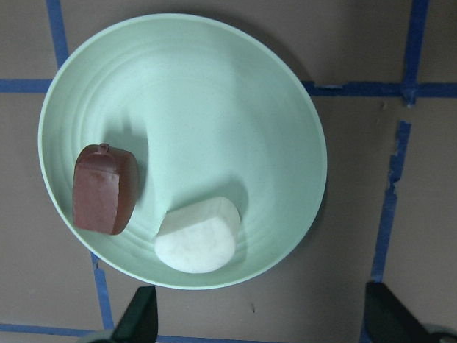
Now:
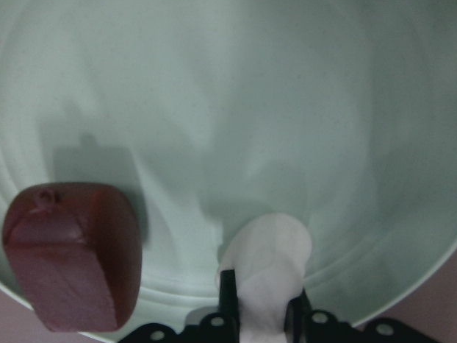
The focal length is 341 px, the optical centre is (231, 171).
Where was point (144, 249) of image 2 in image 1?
[137, 203]
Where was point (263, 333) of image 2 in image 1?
[191, 257]
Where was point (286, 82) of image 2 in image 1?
[233, 125]
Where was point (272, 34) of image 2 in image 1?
[229, 100]
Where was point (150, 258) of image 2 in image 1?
[138, 211]
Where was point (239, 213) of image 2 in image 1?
[197, 193]
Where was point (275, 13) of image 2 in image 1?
[232, 91]
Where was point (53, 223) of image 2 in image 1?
[103, 160]
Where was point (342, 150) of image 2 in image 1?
[258, 168]
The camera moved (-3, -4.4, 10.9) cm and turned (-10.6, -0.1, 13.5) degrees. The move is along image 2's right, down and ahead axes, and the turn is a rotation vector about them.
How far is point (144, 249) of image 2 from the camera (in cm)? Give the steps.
Same point in image 1: (137, 203)
Lens distortion: small
Corrected for the turn = (137, 203) rotated by (10.6, 0.1, -13.5) degrees = (141, 161)
Parallax in y = 161 - 249 = -88 px
Pixels from centre = 161 - 171 = -10 px
Depth = (focal length × move down - pixels from centre × move ahead) / parallax = (341 × (-4.4) - (-10) × 10.9) / (-88) = (-1500.4 - (-109)) / (-88) = -1391.4 / (-88) = 15.8 cm
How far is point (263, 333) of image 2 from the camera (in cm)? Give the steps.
Same point in image 1: (191, 257)
Lens distortion: small
Corrected for the turn = (191, 257) rotated by (10.6, 0.1, -13.5) degrees = (206, 199)
Parallax in y = 199 - 333 = -134 px
Pixels from centre = 199 - 171 = 28 px
Depth = (focal length × move down - pixels from centre × move ahead) / parallax = (341 × (-4.4) - 28 × 10.9) / (-134) = (-1500.4 - 305.2) / (-134) = -1805.6 / (-134) = 13.5 cm
